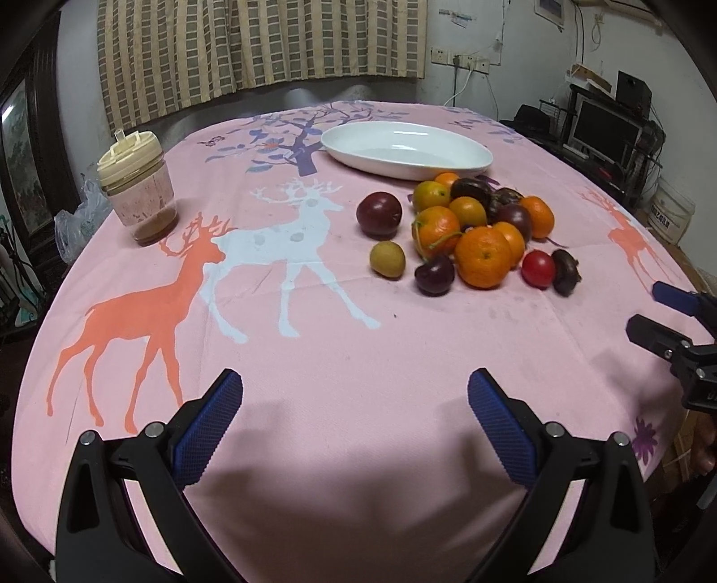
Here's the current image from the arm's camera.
Question: In the actual world, the red tomato at column 538, row 268 is how far from point column 218, row 132? [mm] Roughly is fine. Format: JSON
Answer: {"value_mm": 713}

Question: What is the depth value of the red tomato at column 538, row 268? [mm] Roughly is fine. Format: JSON
Answer: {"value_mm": 184}

Question: Report the depth value at the lidded plastic jar at column 136, row 190. [mm] Roughly is fine. Format: JSON
Answer: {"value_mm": 202}

Question: Tell me the distance between the camera and the white oval dish at column 406, row 150. [mm] Roughly is fine. Format: JSON
Answer: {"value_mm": 394}

Question: The yellow-green fruit at column 387, row 259 — depth? [mm] Roughly is fine. Format: JSON
Answer: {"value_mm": 193}

Question: how far away is point column 504, row 326 from the camera in this shot
[mm] Roughly is fine. Format: JSON
Answer: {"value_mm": 167}

